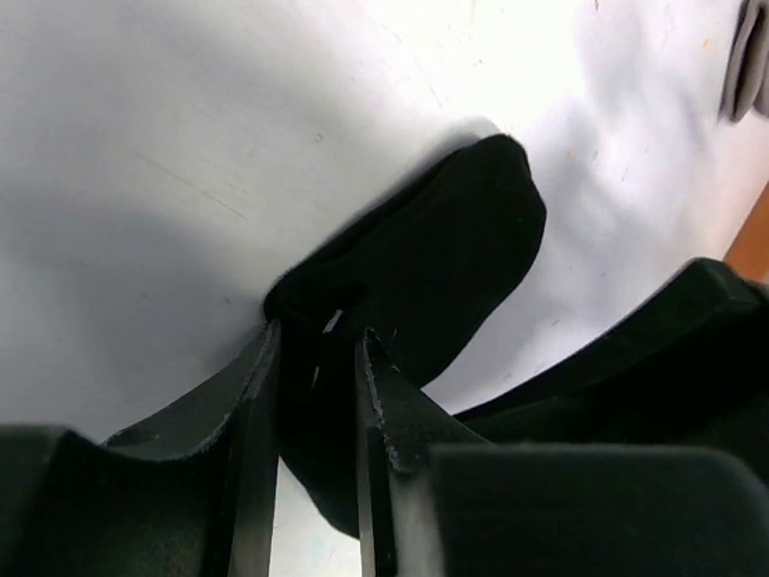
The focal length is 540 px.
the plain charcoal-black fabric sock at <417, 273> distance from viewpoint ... 177 mm.
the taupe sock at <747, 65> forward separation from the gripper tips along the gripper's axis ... 184 mm.
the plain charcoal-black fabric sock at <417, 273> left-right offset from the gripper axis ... Right 30 mm.
